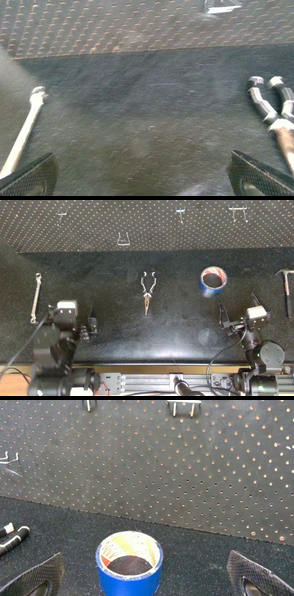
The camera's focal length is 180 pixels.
Find the depth of the pegboard at (130, 24). [centimeters] -> 34.3
Does the wrench at (22, 135) lie closer than 20 cm to the tips of the claw? -> Nope
how much further forward from the fingertips to the pliers at (280, 125)
[centimeters] -> 17.0
For alignment with the pegboard at (130, 24), is a left correction of the hand required? -> Yep
For the gripper to line up with the pegboard at (130, 24), what vertical move in the gripper frame is needed, in centimeters? -> up 4.9
Is the pliers at (280, 125) positioned to the left or right of the gripper in this frame? -> right
